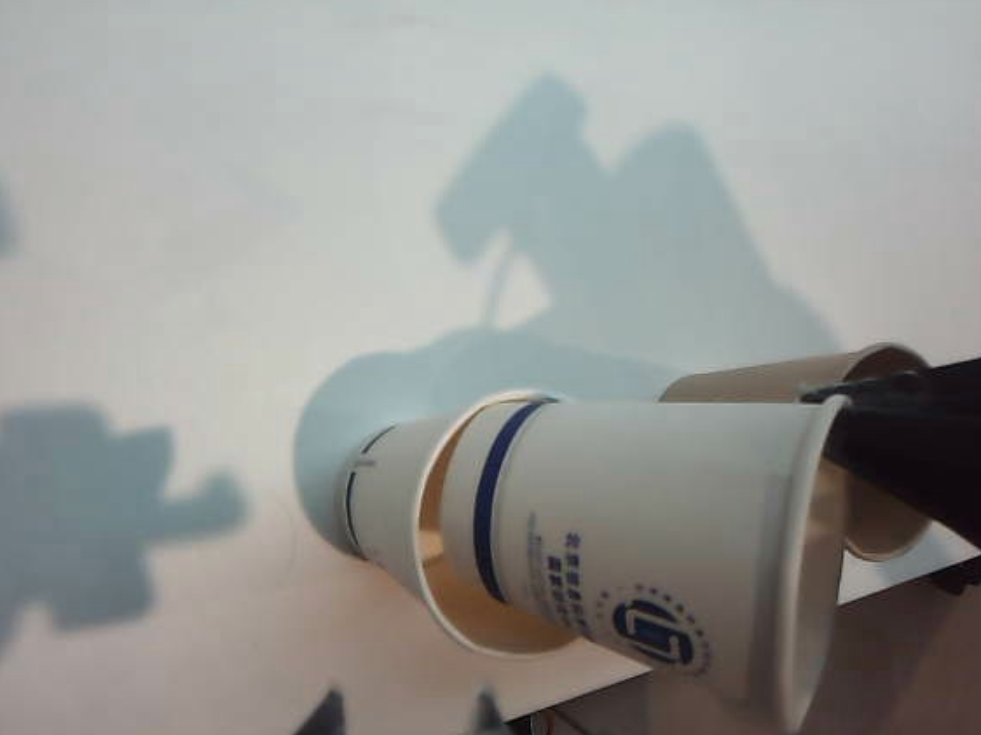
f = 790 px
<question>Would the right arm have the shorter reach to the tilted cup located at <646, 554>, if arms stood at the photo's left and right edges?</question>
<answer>yes</answer>
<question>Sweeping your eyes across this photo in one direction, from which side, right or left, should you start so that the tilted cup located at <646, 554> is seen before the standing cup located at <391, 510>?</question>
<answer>right</answer>
